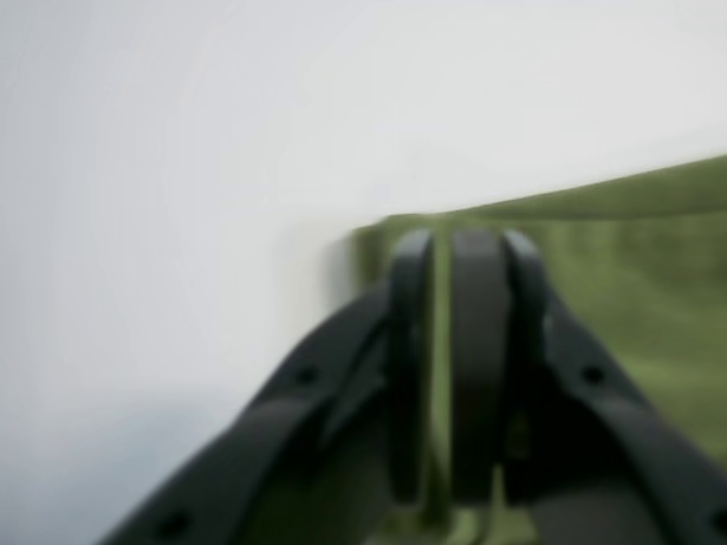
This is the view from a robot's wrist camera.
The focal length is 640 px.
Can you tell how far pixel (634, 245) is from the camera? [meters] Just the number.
0.197

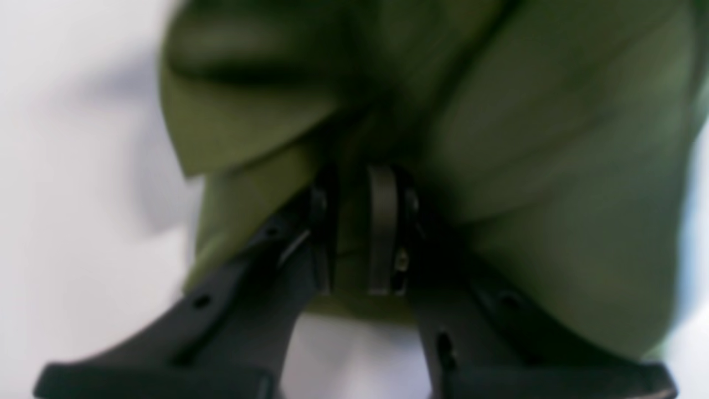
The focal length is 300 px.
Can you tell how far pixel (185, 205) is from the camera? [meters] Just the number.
0.123

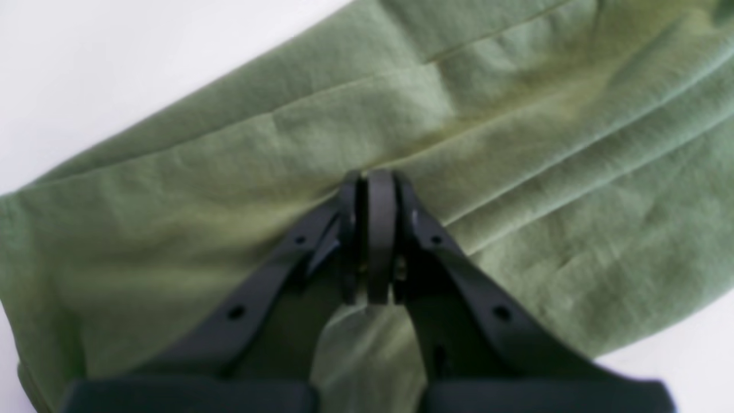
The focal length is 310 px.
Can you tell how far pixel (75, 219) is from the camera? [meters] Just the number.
0.125

